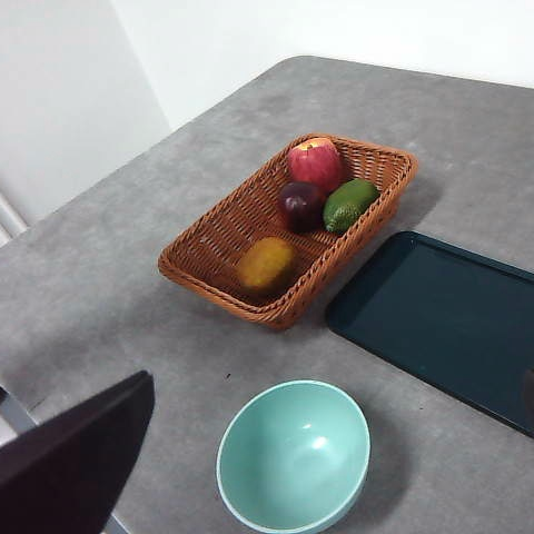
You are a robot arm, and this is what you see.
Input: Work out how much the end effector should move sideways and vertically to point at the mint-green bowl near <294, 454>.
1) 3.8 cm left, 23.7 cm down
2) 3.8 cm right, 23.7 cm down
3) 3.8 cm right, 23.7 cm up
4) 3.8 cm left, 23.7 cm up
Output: 1
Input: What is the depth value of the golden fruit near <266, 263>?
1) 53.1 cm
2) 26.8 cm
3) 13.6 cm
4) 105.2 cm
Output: 1
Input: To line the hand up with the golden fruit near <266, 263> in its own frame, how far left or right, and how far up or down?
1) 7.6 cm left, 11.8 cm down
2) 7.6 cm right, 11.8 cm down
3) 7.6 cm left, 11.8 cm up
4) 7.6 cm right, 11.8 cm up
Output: 1
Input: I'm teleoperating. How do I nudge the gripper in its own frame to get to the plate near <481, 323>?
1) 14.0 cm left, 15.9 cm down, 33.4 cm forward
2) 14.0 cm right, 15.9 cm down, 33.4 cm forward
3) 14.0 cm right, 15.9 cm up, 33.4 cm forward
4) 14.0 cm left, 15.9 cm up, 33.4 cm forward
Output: 2
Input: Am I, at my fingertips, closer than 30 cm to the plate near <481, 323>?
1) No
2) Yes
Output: 1
